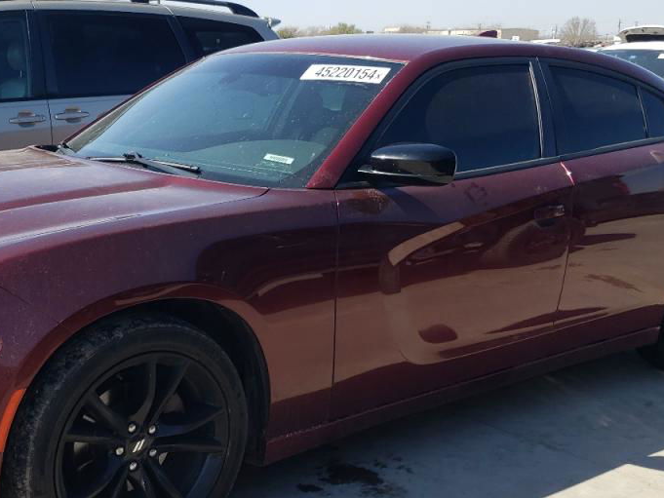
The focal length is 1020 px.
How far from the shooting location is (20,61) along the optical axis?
6.05 metres

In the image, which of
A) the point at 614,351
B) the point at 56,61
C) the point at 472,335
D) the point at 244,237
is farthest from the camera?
the point at 56,61

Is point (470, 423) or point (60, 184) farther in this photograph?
point (470, 423)

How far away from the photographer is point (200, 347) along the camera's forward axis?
9.73 ft

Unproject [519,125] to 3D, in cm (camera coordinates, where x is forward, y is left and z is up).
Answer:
(419, -74, 49)

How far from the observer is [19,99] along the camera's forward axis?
236 inches

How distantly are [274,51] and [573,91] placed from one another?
4.25ft

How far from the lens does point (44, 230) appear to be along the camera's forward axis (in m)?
2.83

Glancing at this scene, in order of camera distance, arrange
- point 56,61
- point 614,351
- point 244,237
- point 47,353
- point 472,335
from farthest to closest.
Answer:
1. point 56,61
2. point 614,351
3. point 472,335
4. point 244,237
5. point 47,353

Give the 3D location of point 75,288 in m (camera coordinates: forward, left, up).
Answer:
(2.70, 0.69, -0.11)

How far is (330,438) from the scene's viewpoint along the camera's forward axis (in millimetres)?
3480

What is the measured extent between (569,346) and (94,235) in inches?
90.9

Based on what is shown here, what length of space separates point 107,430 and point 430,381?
4.47 feet

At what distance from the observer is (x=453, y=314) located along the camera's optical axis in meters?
3.75

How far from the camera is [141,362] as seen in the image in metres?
2.85

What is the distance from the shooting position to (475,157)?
395 cm

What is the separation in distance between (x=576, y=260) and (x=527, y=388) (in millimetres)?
918

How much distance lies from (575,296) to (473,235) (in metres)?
0.75

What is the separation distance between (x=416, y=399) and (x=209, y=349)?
3.44 feet

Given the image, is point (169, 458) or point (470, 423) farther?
point (470, 423)

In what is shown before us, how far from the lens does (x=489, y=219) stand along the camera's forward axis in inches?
151

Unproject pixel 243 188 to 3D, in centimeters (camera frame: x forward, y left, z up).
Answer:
(336, 29, 20)

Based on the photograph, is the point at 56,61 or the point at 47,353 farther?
the point at 56,61
